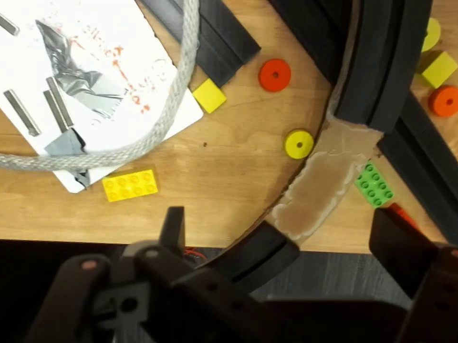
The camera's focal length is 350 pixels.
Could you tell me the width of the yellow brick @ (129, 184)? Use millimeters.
Approximately 33mm
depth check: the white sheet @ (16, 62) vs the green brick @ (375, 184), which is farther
The green brick
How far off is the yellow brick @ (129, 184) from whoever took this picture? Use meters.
Approximately 0.448m
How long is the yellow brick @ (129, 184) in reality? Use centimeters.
Approximately 6.9cm
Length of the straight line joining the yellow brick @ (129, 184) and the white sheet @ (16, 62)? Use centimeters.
Approximately 18.8cm
